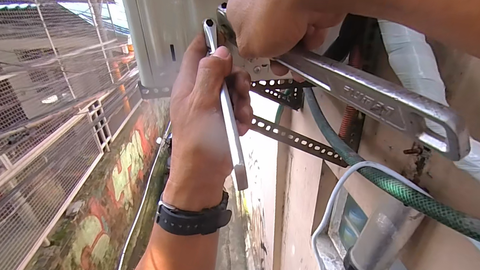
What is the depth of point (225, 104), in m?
0.190
